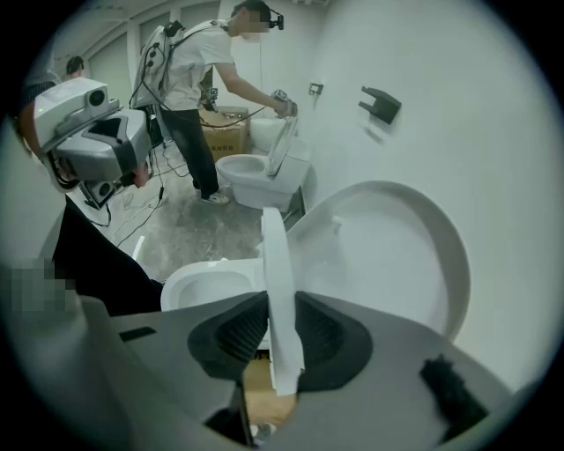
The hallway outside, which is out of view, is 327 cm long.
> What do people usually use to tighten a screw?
A screwdriver
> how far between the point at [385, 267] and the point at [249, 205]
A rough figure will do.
1.21 meters
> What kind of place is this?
It is an indoor room with white walls and a grey floor.
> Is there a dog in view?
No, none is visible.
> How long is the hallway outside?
327 cm
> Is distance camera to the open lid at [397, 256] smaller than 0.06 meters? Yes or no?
no
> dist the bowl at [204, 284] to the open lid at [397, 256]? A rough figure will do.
0.71 meters
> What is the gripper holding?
It is holding the edge of a raised white toilet lid or seat.
